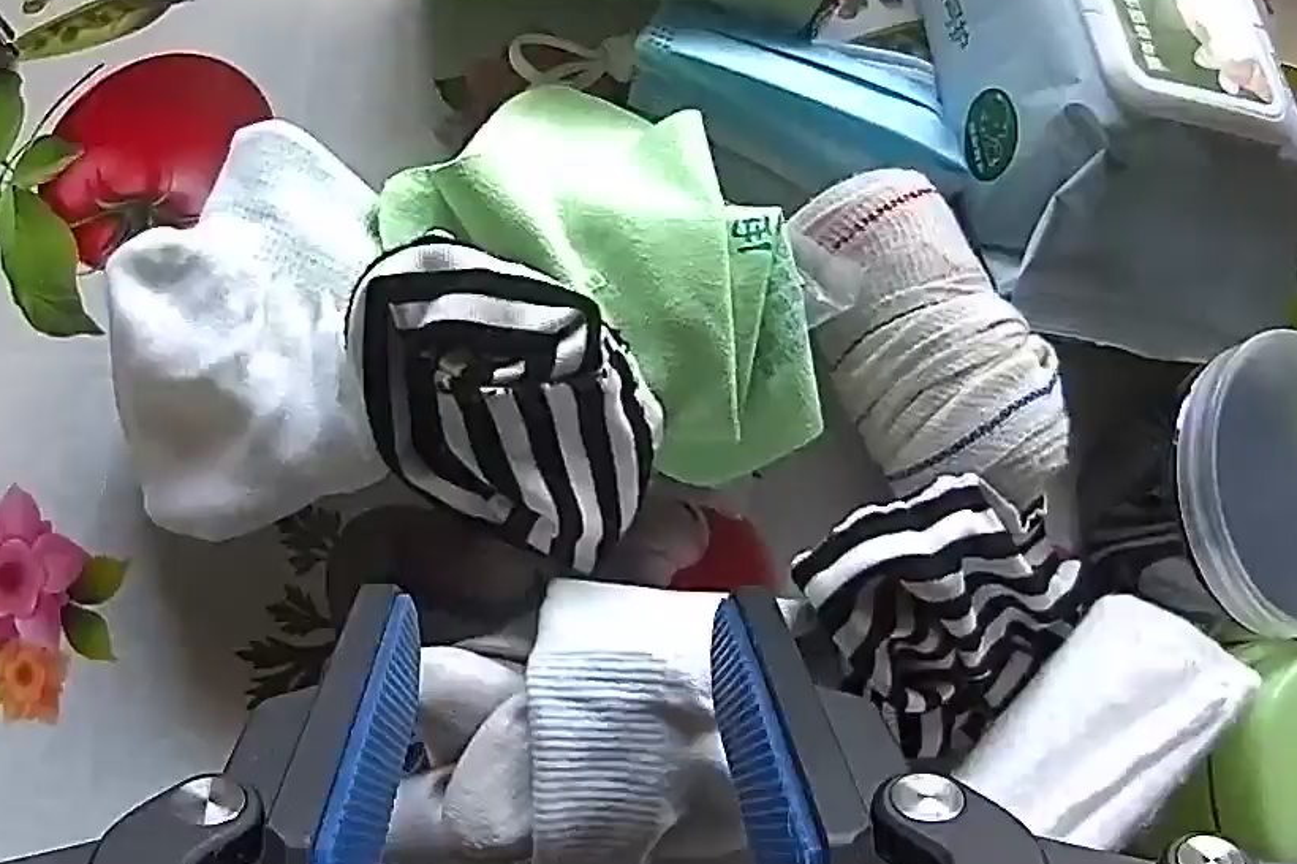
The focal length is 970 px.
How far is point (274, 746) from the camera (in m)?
0.087
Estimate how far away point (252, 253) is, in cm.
18.9
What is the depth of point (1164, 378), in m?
0.220
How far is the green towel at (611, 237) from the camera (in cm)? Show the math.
Real size ~ 9.5 cm
Edge pixels: (480, 130), (819, 407)
Size in the image = sqrt((819 - 480)**2 + (407 - 130)**2) = 438 px
Distance from the camera = focal length * real size / size in the image = 970 * 9.5 / 438 = 21.0 cm
